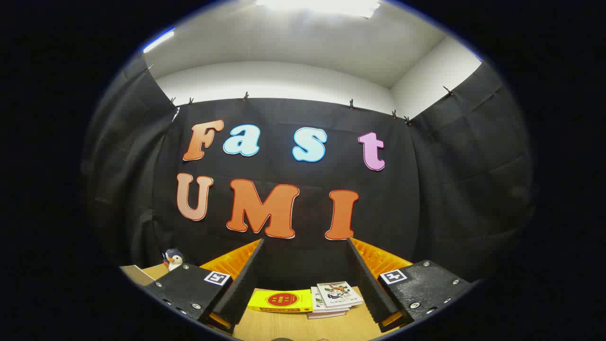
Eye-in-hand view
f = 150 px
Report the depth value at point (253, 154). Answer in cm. About 92.4 cm
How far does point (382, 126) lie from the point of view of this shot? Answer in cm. About 116.3 cm
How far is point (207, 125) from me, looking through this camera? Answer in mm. About 977 mm
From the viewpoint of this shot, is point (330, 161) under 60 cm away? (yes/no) No
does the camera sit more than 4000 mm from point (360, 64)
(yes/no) No
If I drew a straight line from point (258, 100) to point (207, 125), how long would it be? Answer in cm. About 48.0 cm
